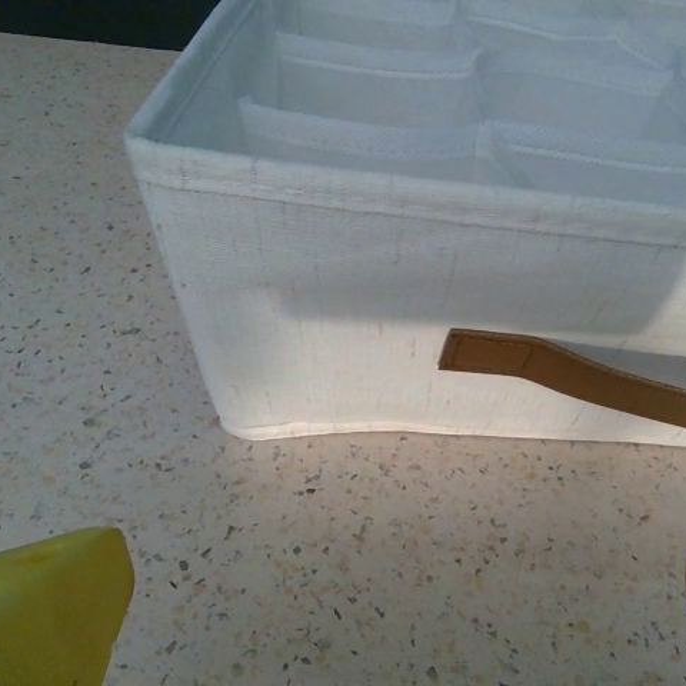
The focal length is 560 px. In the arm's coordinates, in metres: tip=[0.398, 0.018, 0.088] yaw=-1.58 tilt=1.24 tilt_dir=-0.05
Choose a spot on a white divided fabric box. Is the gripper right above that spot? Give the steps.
White divided fabric box: at (412, 300)
Where the gripper would land: (379, 681)
Error right in the image ≈ 0.002 m
Error up in the image ≈ 0.069 m
Image right, in the arm's axes = (cos(yaw), sin(yaw)) = (cos(-1.58), sin(-1.58)) = (-0.009, -1.000)
Image up, in the arm's axes = (-sin(yaw), cos(yaw)) = (1.000, -0.009)
Move = error right × image right + error up × image up = 0.002 × (-0.009, -1.000) + 0.069 × (1.000, -0.009) = (0.069, -0.003) m
Goal = tip + move = (0.398, 0.018) + (0.069, -0.003) = (0.467, 0.015) m
Length of the move = √(0.069² + (-0.003)²) = 0.069 m
Lined up (within 0.02 m)? 0.069 ≥ 0.02, so no
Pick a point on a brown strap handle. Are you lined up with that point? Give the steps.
Brown strap handle: at (626, 385)
Where the gripper would land: (379, 681)
Error right in the image ≈ 0.063 m
Error up in the image ≈ 0.060 m
Image right, in the arm's axes = (cos(yaw), sin(yaw)) = (cos(-1.58), sin(-1.58)) = (-0.009, -1.000)
Image up, in the arm's axes = (-sin(yaw), cos(yaw)) = (1.000, -0.009)
Move = error right × image right + error up × image up = 0.063 × (-0.009, -1.000) + 0.060 × (1.000, -0.009) = (0.059, -0.064) m
Goal = tip + move = (0.398, 0.018) + (0.059, -0.064) = (0.457, -0.046) m
Length of the move = √(0.059² + (-0.064)²) = 0.087 m
Lined up (within 0.02 m)? 0.087 ≥ 0.02, so no
